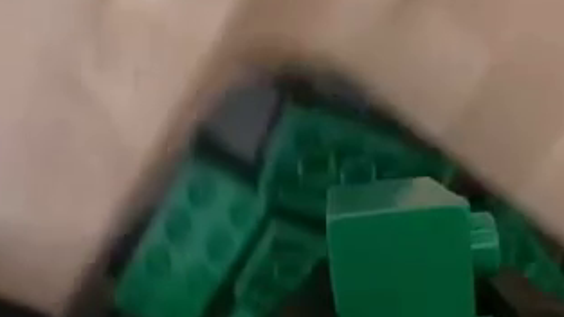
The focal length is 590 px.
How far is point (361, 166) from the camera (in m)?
0.203
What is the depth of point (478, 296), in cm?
8.9
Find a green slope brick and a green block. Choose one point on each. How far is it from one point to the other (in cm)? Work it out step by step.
Green slope brick: pixel (330, 150), depth ≈ 20.1 cm
Green block: pixel (206, 220), depth ≈ 20.1 cm
Difference in the image plane ≈ 4.9 cm
Depth difference = 20.1 - 20.1 = 0.0 cm
Total distance = sqrt(difference in the image plane^2 + depth difference^2) = sqrt(4.9^2 + 0.0^2) = 4.9 cm
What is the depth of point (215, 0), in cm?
19.9
